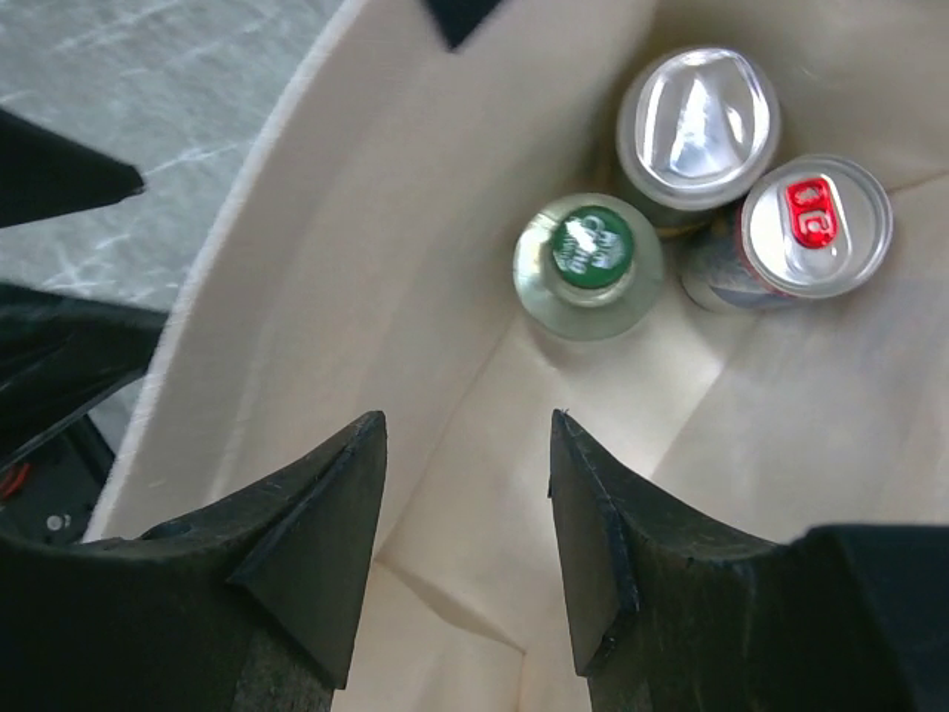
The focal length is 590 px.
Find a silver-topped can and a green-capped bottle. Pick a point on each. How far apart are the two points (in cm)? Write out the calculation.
Silver-topped can: pixel (696, 119), depth ≈ 19.9 cm
Green-capped bottle: pixel (586, 263), depth ≈ 18.5 cm
Difference across the image ≈ 6.5 cm
Depth difference = 19.9 - 18.5 = 1.4 cm
Straight-line distance = sqrt(difference across the image^2 + depth difference^2) = sqrt(6.5^2 + 1.4^2) = 6.6 cm
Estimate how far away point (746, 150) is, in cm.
19.8
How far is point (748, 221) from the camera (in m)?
0.213
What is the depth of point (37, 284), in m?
0.409
